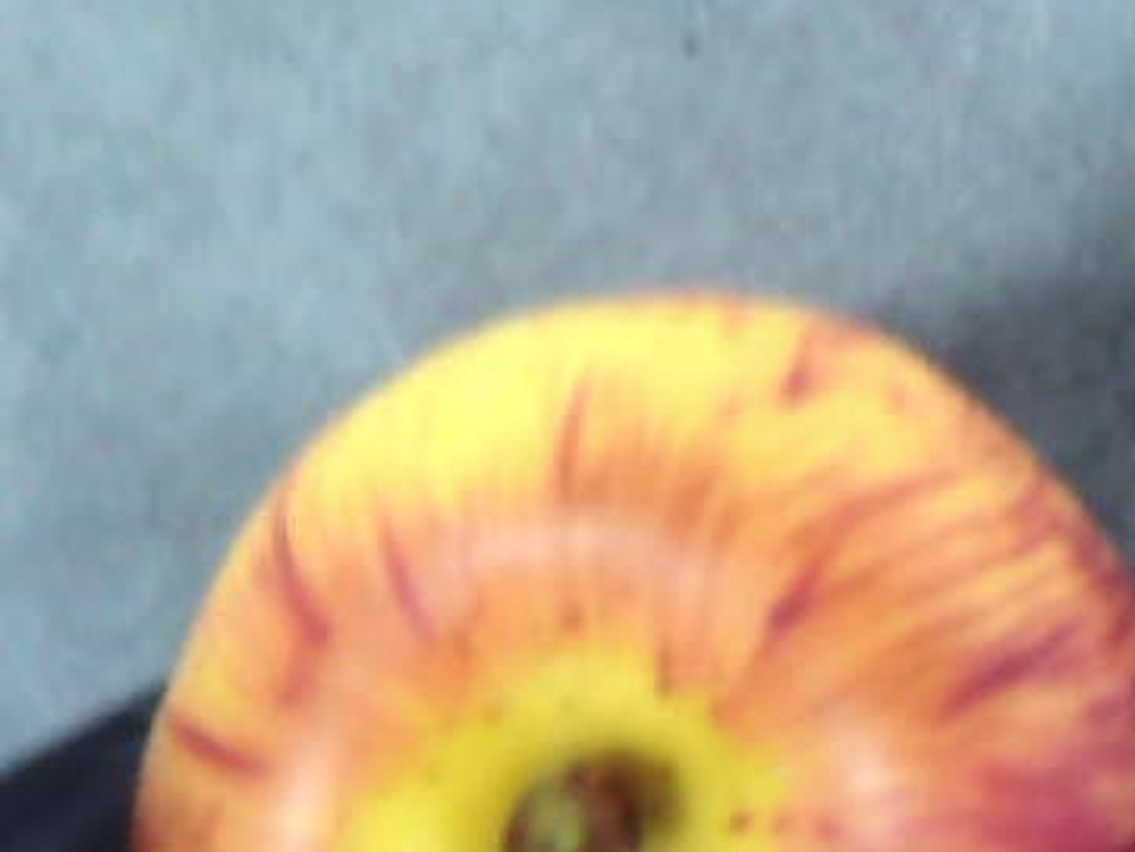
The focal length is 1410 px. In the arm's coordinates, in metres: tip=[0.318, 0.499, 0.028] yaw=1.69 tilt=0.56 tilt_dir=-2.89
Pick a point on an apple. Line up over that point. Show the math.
Apple: pixel (664, 693)
Spot straight below the gripper: (677, 709)
Offset right in the image ≈ 0.003 m
Offset up in the image ≈ 0.002 m
Image right, in the arm's axes = (cos(yaw), sin(yaw)) = (cos(1.69), sin(1.69)) = (-0.119, 0.993)
Image up, in the arm's axes = (-sin(yaw), cos(yaw)) = (-0.993, -0.119)
Move = offset right × image right + offset up × image up = 0.003 × (-0.119, 0.993) + 0.002 × (-0.993, -0.119) = (-0.002, 0.003) m
Goal = tip + move = (0.318, 0.499) + (-0.002, 0.003) = (0.316, 0.502) m
Distance to move = √((-0.002)² + 0.003²) = 0.004 m
Already lined up (within 0.02 m)? 0.004 < 0.02, so yes
